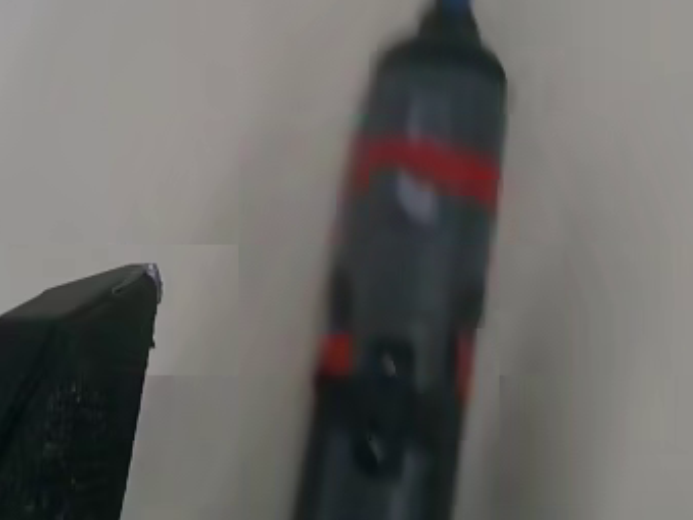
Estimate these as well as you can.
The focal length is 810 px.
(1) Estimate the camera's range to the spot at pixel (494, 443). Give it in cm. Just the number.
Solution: 17.3
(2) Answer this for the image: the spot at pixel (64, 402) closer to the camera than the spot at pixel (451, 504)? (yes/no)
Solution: Yes
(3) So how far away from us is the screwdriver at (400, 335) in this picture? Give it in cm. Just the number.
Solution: 15.8
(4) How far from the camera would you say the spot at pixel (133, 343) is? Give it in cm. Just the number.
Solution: 9.4
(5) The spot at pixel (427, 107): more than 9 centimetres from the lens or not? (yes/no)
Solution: Yes
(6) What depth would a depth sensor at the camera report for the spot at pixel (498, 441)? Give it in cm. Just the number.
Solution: 17.3
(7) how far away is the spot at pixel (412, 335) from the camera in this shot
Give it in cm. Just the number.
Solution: 15.7
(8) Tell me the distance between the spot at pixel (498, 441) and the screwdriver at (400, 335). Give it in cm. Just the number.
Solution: 3.6
